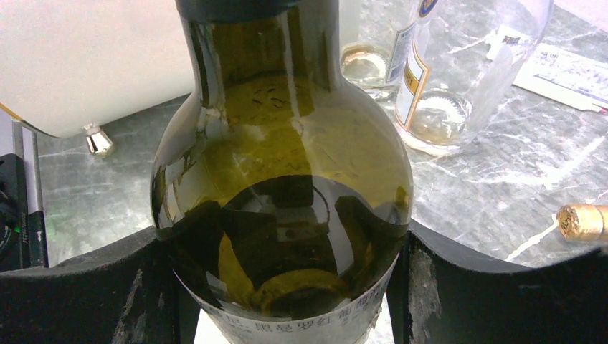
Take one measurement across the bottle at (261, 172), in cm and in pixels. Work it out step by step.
True size ≈ 7.3 cm
Edges: (153, 172), (410, 172)
Size in pixels = 410 − 153 = 257 px
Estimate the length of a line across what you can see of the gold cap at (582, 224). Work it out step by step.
True size ≈ 2.7 cm
Edges: (582, 204), (582, 240)
Size in pixels = 240 − 204 = 36 px
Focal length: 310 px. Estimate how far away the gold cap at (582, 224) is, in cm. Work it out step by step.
Distance from the camera = focal length × true size / size in pixels = 310 × 2.7 / 36 = 23.2 cm
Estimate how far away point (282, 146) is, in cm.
7.0
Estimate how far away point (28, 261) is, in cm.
26.9
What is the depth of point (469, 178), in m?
0.30
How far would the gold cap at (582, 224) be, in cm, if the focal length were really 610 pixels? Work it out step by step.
Distance from the camera = focal length × true size / size in pixels = 610 × 2.7 / 36 = 45.8 cm
